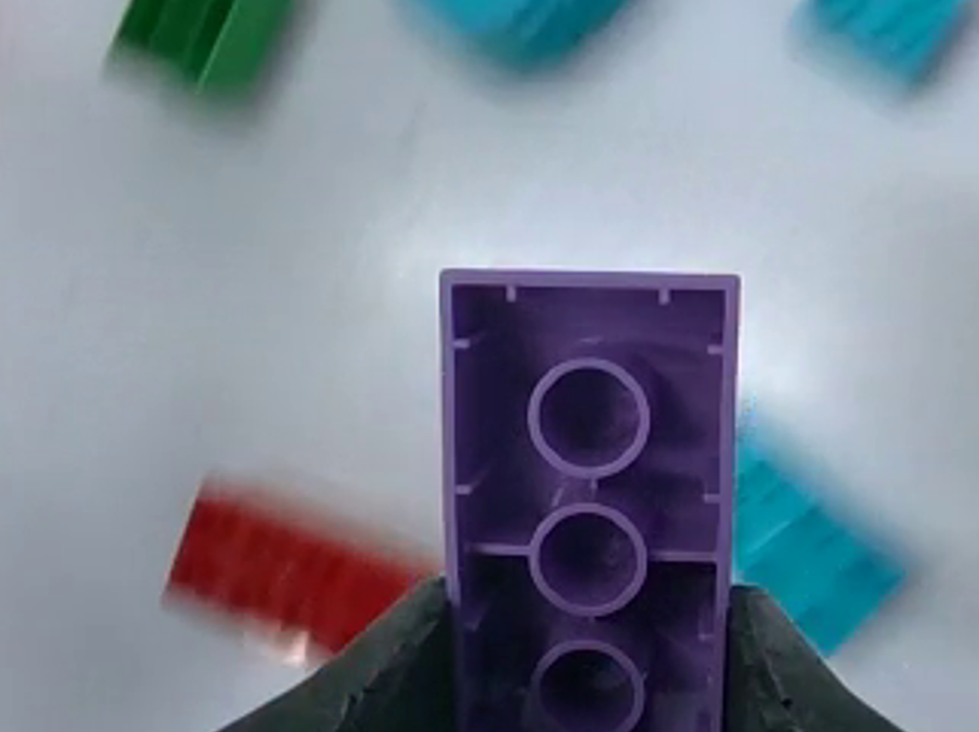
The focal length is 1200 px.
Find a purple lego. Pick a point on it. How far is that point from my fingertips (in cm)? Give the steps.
Where the fingertips would meet: pixel (591, 615), depth: about 14.9 cm
Purple lego: pixel (587, 425), depth: about 13.9 cm
Ahead = object depth - fingertip depth = 13.9 - 14.9 = -1.0 cm
Right of the fingertips: about 0.0 cm
Down from the fingertips: about -2.3 cm
Distance = sqrt(ahead^2 + right^2 + down^2) = sqrt((-1.0)^2 + 0.0^2 + (-2.3)^2) = 2.5 cm
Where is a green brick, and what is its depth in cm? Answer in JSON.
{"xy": [205, 16], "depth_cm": 32.0}
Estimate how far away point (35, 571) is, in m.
0.347
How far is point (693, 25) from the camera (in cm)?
31.2
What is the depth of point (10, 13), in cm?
35.8
